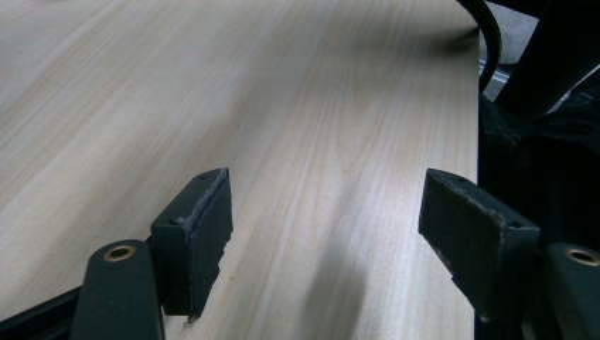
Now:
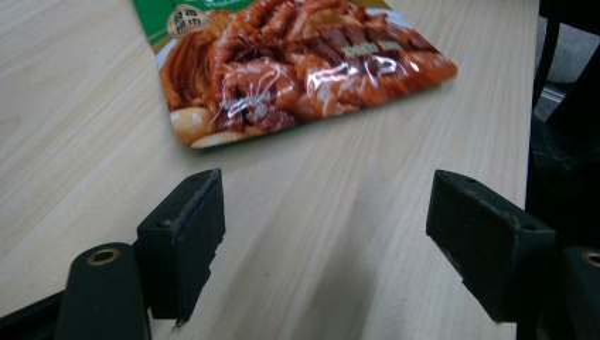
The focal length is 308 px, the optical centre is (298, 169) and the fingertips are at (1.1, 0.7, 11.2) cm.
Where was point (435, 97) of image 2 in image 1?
[388, 84]
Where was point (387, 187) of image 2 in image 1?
[347, 178]
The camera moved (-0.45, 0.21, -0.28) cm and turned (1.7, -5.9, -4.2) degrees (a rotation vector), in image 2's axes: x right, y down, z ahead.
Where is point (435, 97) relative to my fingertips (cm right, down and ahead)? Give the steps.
Same point in image 1: (388, 84)
Lens distortion: small
Corrected for the turn = (388, 84) rotated by (-1.7, 5.9, 4.2) degrees = (429, 99)
Disparity in x = 429 - 435 = -6 px, too small to triangulate
Estimated depth ≈ 18.1 cm
Right of the camera = (x - centre x) * depth / focal length = (435 - 298) * 18.1 / 308 = 8.1 cm
Down from the camera = (y - centre y) * depth / focal length = (97 - 169) * 18.1 / 308 = -4.2 cm
Offset = (right, down, depth) - fingertips = (8.1, -4.2, 18.1) - (1.1, 0.7, 11.2) = (7.0, -4.9, 6.9) cm
Between the fingers? no
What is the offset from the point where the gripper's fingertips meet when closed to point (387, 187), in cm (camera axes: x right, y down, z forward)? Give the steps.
Same point in image 1: (347, 178)
Lens distortion: small
Corrected for the turn = (347, 178) rotated by (-1.7, 5.9, 4.2) degrees = (379, 192)
Disparity in x = 379 - 387 = -8 px, too small to triangulate
Estimated depth ≈ 14.7 cm
Right of the camera = (x - centre x) * depth / focal length = (387 - 298) * 14.7 / 308 = 4.2 cm
Down from the camera = (y - centre y) * depth / focal length = (187 - 169) * 14.7 / 308 = 0.9 cm
Offset = (right, down, depth) - fingertips = (4.2, 0.9, 14.7) - (1.1, 0.7, 11.2) = (3.1, 0.2, 3.5) cm
Between the fingers? no
